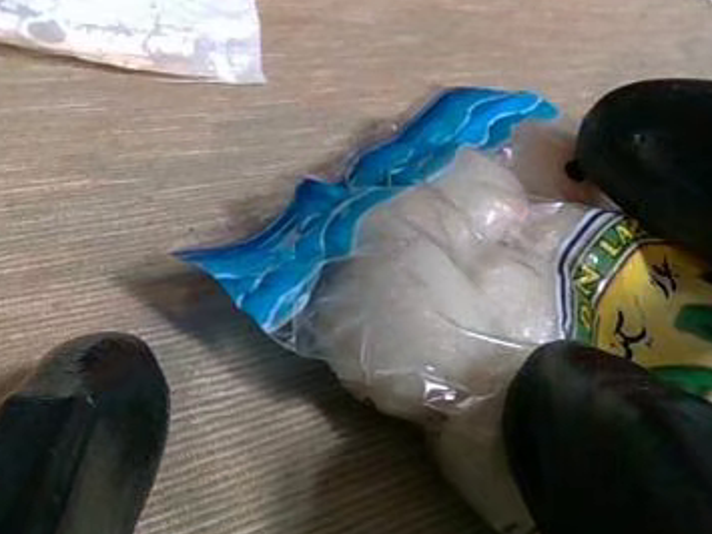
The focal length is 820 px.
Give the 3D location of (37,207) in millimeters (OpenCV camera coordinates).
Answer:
(-57, -10, 139)

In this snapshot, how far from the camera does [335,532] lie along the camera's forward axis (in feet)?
0.353

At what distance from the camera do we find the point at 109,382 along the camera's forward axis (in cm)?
8.6

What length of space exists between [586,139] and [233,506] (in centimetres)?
8.9

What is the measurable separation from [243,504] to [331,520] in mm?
12

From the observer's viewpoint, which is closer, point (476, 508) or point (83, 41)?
point (476, 508)

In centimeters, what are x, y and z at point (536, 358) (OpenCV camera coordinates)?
(2.2, 1.2, 10.6)

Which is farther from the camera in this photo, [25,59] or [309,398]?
[25,59]

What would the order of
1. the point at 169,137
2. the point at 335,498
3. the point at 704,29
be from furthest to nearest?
the point at 704,29, the point at 169,137, the point at 335,498

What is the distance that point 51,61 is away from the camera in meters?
0.174

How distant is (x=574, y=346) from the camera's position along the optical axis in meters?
0.107

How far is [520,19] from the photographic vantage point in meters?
0.272

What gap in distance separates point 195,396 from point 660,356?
7.1 cm

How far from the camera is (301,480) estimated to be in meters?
0.112

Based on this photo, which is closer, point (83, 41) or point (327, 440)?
point (327, 440)

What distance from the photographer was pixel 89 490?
71 mm

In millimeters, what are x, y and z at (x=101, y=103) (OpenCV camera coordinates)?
(-54, -34, 168)

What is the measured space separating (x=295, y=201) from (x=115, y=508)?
0.073 metres

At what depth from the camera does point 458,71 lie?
0.229 m

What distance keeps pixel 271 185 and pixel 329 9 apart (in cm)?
9.2

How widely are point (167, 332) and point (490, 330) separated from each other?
4.9 cm

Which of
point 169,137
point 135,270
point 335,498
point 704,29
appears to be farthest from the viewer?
point 704,29

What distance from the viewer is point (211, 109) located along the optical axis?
17.8 centimetres
